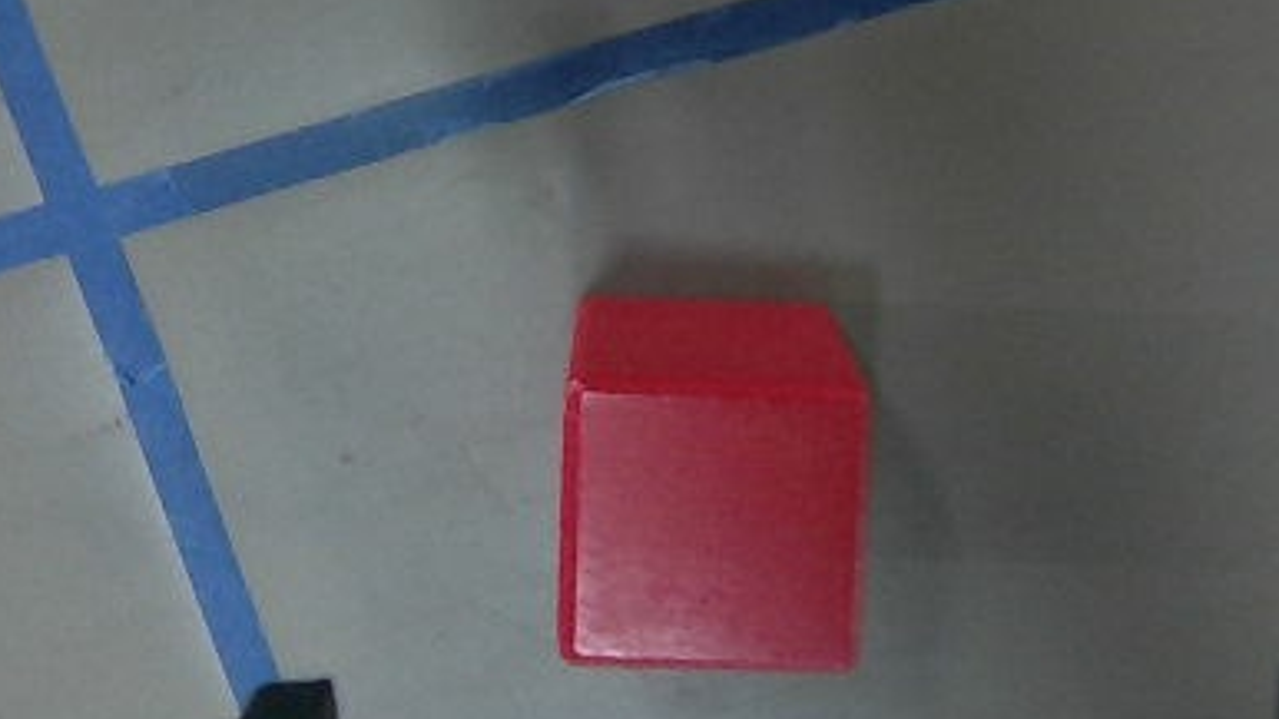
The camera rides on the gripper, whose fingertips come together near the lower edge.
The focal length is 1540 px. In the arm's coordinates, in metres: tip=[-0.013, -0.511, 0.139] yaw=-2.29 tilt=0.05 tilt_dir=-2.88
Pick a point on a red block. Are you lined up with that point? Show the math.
Red block: pixel (717, 482)
Going straight down, the gripper lands at: (743, 461)
Offset right in the picture ≈ -0.004 m
Offset up in the picture ≈ -0.003 m
Picture right, in the arm's axes = (cos(yaw), sin(yaw)) = (cos(-2.29), sin(-2.29)) = (-0.659, -0.752)
Picture up, in the arm's axes = (-sin(yaw), cos(yaw)) = (0.752, -0.659)
Move = offset right × picture right + offset up × picture up = -0.004 × (-0.659, -0.752) + (-0.003) × (0.752, -0.659) = (0.000, 0.005) m
New position = tip + move = (-0.013, -0.511) + (0.000, 0.005) = (-0.013, -0.506) m
Length of the move = √(0.000² + 0.005²) = 0.005 m
Lined up (within 0.02 m)? 0.005 < 0.02, so yes
